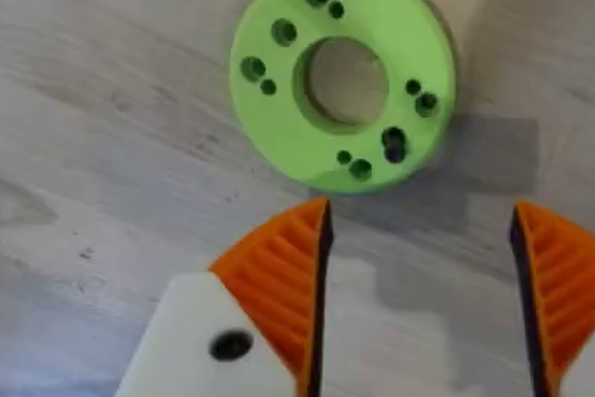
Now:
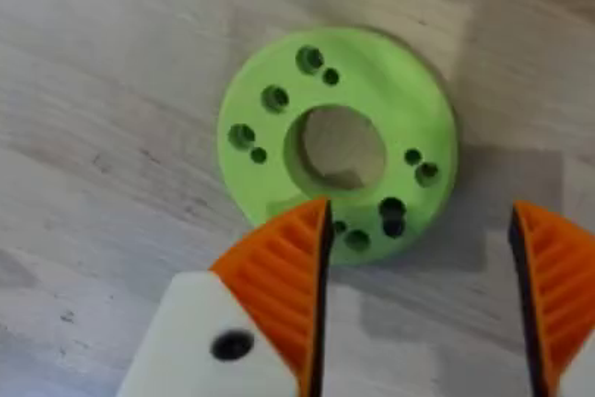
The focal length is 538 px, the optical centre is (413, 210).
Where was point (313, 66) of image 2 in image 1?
[320, 0]
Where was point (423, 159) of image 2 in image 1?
[423, 90]
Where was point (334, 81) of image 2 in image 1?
[339, 14]
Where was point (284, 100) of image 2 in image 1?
[292, 34]
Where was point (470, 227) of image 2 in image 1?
[468, 160]
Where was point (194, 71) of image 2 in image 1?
[207, 10]
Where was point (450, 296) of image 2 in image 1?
[448, 228]
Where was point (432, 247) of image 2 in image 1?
[432, 181]
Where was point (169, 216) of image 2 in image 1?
[183, 153]
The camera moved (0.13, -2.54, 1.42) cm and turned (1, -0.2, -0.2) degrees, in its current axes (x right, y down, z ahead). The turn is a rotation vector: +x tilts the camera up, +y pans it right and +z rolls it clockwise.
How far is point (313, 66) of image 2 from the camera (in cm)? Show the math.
Match in image 1: (320, 0)
Lens distortion: small
With the camera's turn undone = (320, 0) rotated by (-1, 0.2, 0.2) degrees = (323, 11)
Shift in y = 11 − 66 = -55 px
Pixels from centre = 11 − 210 = -199 px
Depth = (focal length × move down − pixels from centre × move ahead) ÷ shift = (538 × (-2.54) − (-199) × 1.42) ÷ (-55) = (-1366.52 − (-282.58)) ÷ (-55) = -1083.94 ÷ (-55) = 19.7 cm
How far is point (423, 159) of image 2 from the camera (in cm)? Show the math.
Match in image 1: (423, 90)
Lens distortion: small
With the camera's turn undone = (423, 90) rotated by (-1, 0.2, 0.2) degrees = (425, 100)
Shift in y = 100 − 159 = -59 px
Pixels from centre = 100 − 210 = -110 px
Depth = (focal length × move down − pixels from centre × move ahead) ÷ shift = (538 × (-2.54) − (-110) × 1.42) ÷ (-59) = (-1366.52 − (-156.2)) ÷ (-59) = -1210.32 ÷ (-59) = 20.5 cm
